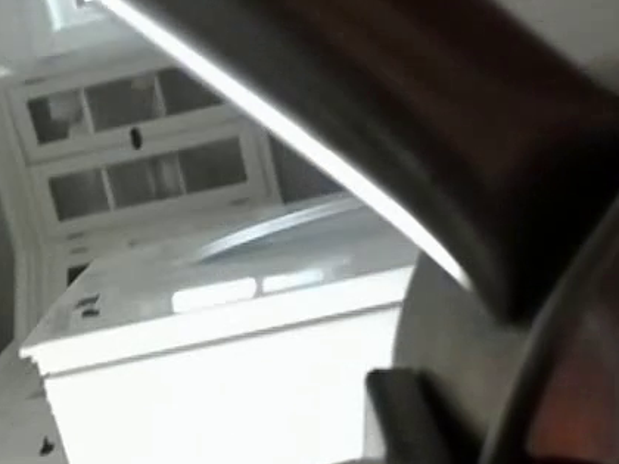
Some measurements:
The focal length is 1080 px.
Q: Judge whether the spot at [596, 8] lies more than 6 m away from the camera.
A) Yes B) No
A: B
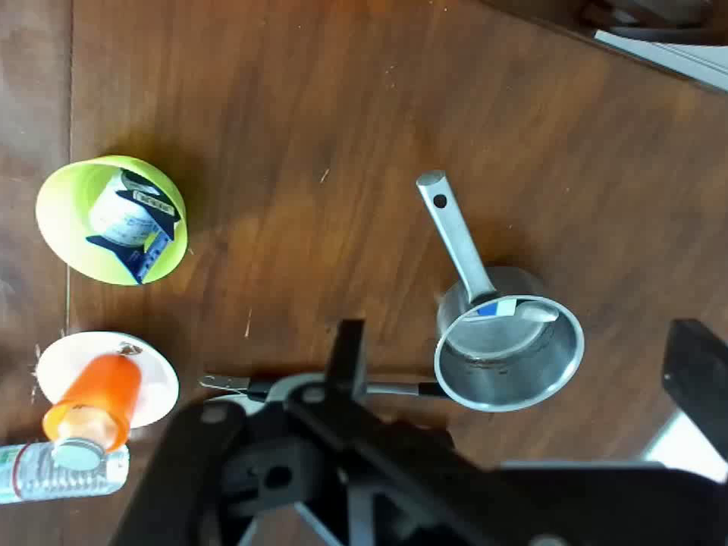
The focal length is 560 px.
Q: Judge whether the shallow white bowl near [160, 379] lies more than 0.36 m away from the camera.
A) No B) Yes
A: B
